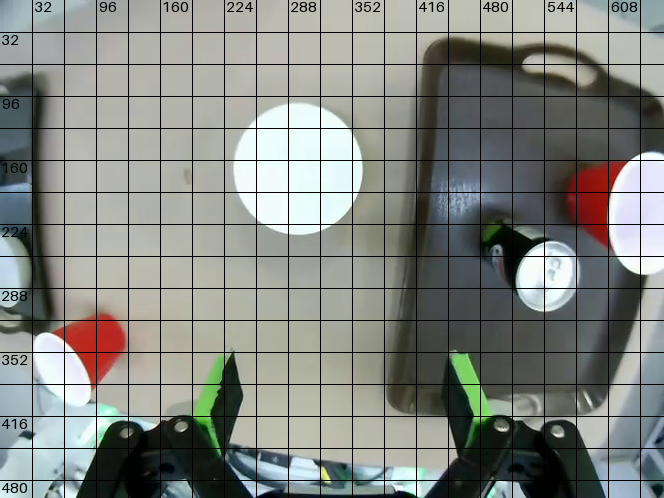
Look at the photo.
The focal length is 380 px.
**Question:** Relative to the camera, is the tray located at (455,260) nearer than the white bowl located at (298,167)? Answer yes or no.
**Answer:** no

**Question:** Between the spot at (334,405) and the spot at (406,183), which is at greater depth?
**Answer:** the spot at (334,405)

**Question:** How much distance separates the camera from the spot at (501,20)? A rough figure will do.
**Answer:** 30 cm

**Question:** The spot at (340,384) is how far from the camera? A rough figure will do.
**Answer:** 42 cm

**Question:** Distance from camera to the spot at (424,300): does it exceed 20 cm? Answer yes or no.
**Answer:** yes

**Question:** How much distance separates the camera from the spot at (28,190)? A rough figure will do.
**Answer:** 39 cm

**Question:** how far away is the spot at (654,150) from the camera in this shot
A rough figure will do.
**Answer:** 30 cm

